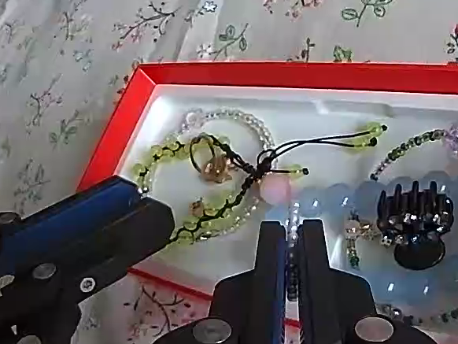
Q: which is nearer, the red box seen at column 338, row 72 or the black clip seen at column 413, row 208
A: The black clip.
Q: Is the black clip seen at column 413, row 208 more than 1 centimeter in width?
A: Yep.
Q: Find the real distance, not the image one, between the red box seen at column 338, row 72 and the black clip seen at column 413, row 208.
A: 6.0 centimeters.
